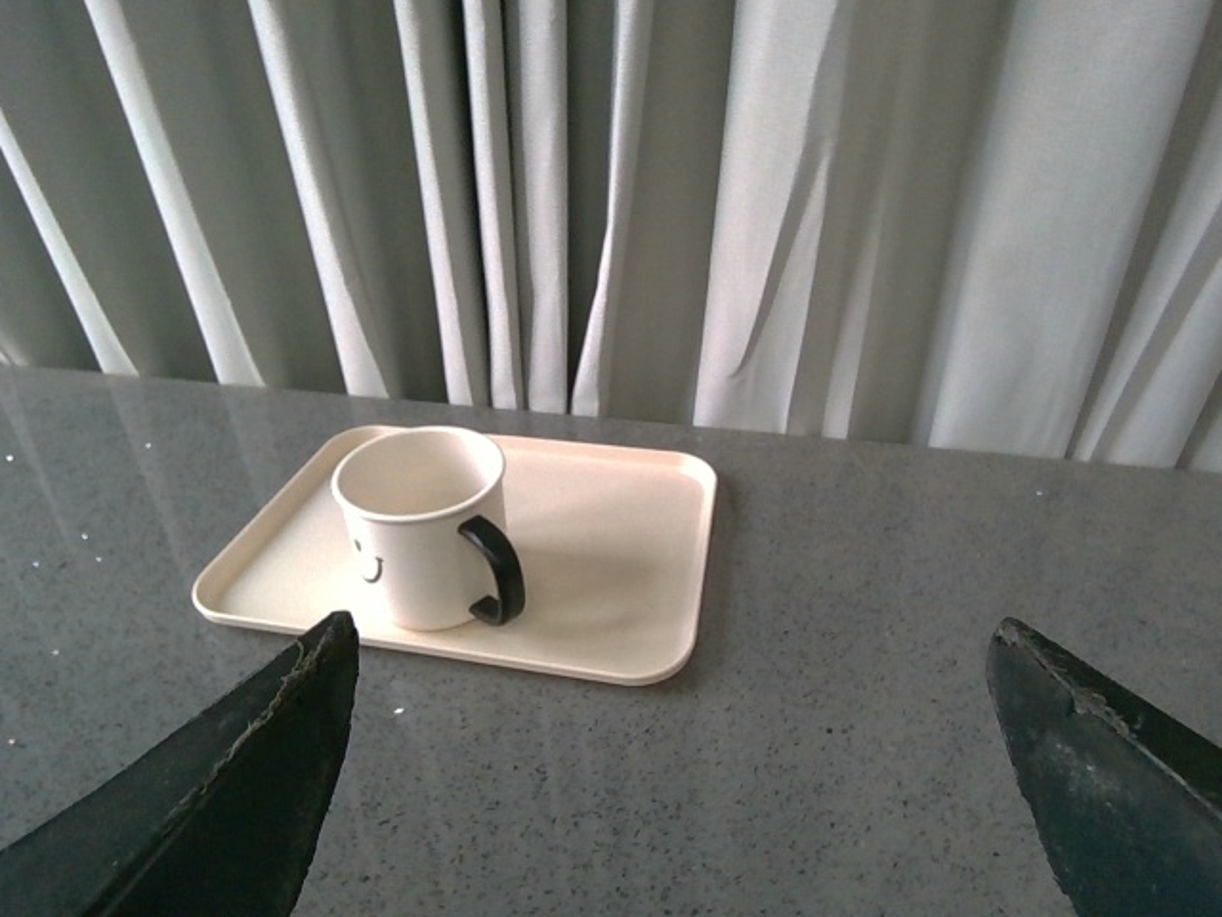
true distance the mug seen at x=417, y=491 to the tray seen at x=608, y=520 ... 13.3cm
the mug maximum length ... 12.1cm
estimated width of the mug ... 8.1cm
